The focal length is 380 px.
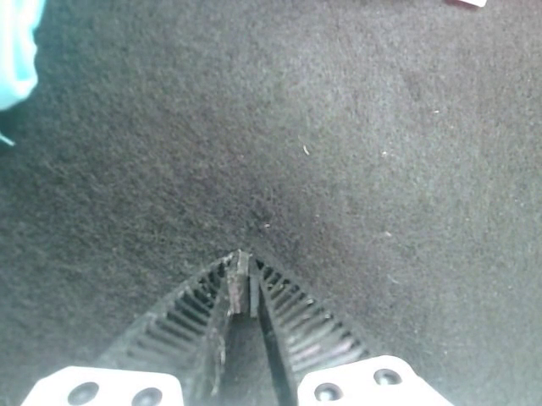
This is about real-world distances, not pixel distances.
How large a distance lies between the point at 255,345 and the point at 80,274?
6.1cm

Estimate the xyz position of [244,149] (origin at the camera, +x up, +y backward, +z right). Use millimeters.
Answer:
(17, -138, -8)

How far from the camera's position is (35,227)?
12.1 cm

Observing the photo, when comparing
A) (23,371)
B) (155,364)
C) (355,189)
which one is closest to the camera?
(155,364)

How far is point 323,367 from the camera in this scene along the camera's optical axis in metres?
0.088

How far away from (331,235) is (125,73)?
9.2 centimetres

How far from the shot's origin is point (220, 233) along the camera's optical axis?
5.17 inches

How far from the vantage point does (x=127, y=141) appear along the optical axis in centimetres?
12.9

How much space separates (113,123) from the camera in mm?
128

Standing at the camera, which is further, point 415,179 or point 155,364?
point 415,179

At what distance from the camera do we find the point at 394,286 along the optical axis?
0.471ft

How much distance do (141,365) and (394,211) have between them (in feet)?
0.341

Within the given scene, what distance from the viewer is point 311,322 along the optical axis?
3.77 inches

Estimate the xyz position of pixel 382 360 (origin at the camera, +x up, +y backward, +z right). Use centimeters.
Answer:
(-3.5, -8.2, 2.5)

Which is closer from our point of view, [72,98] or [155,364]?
[155,364]

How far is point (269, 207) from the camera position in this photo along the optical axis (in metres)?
0.137

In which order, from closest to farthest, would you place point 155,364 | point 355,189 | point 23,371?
point 155,364 → point 23,371 → point 355,189

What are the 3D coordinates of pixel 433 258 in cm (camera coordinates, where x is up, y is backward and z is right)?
(-2.3, -14.8, 6.4)

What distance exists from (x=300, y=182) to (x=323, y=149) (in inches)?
0.63

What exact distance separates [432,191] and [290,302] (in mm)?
81

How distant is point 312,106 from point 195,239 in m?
0.066

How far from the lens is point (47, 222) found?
0.121 meters

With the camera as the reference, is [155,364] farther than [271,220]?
No
